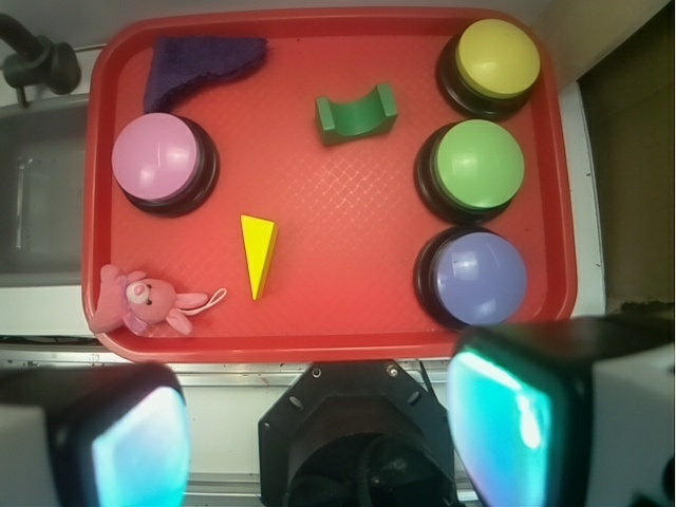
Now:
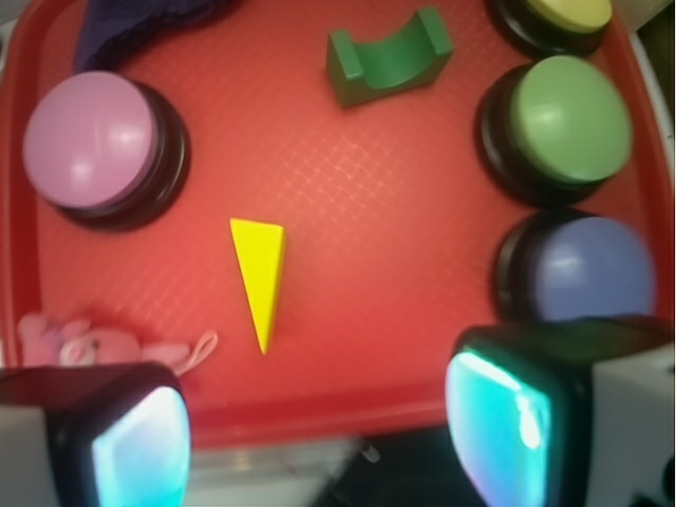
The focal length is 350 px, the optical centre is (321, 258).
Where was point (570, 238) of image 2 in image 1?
[466, 246]
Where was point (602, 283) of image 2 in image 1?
[483, 278]
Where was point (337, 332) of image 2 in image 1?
[305, 296]
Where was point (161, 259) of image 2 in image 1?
[193, 237]
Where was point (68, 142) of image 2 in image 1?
[142, 157]
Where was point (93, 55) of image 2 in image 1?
[159, 98]
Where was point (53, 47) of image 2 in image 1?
[128, 84]
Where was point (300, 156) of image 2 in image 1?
[292, 177]
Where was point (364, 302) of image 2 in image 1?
[325, 278]
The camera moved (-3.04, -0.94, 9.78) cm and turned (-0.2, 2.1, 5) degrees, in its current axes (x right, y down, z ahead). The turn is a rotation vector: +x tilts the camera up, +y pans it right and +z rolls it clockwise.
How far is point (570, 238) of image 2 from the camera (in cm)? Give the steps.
Same point in image 1: (466, 246)
Lens distortion: too large to triangulate
Estimated depth ≈ 17.4 cm
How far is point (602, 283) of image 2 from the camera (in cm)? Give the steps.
Same point in image 1: (483, 278)
Lens distortion: too large to triangulate
Estimated depth ≈ 17.0 cm
